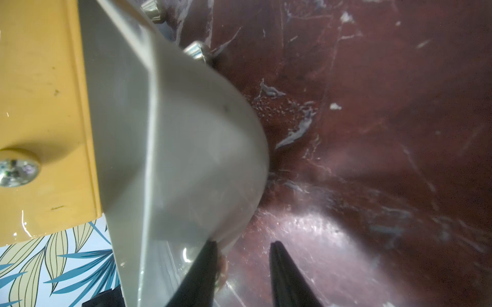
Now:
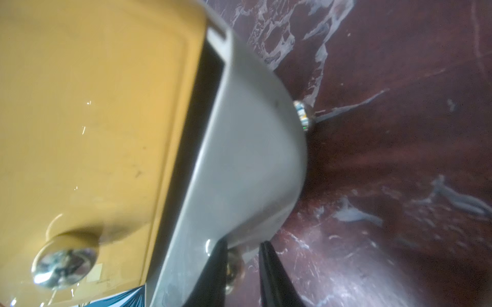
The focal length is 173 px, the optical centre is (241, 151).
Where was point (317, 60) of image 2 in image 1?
[208, 6]
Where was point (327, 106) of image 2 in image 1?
[217, 44]
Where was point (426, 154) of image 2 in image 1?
[257, 67]
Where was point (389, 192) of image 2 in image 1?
[246, 97]
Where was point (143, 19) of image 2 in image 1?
out of view
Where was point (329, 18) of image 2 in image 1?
out of view
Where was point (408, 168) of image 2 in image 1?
[252, 78]
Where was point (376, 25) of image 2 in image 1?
out of view
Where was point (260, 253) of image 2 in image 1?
on the gripper
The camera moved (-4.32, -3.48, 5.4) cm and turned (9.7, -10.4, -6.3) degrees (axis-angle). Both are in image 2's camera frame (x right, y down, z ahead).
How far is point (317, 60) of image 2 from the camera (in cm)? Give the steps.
Match in image 1: (208, 6)
Lens distortion: small, but non-square pixels can throw off triangulation
Estimated depth ≈ 13.0 cm
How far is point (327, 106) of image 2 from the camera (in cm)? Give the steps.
Match in image 1: (217, 44)
Lens distortion: small, but non-square pixels can throw off triangulation
Estimated depth ≈ 12.1 cm
